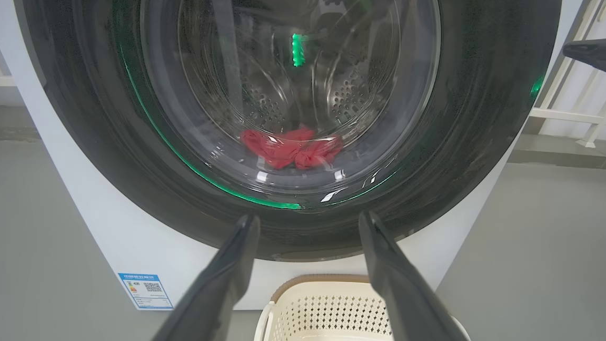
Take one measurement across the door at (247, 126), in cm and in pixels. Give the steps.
Physical size ≈ 47.0 cm
Endpoints: (65, 126), (522, 126)
Size in the image = 522 - 65 = 457 px
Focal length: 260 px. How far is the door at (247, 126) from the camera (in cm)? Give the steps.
Depth = focal length · physical size / size in the image = 260 · 47.0 / 457 = 26.7 cm
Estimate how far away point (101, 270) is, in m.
0.59
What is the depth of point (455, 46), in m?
0.24
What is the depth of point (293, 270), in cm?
45.0
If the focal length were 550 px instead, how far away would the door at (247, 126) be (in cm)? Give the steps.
Depth = focal length · physical size / size in the image = 550 · 47.0 / 457 = 56.6 cm
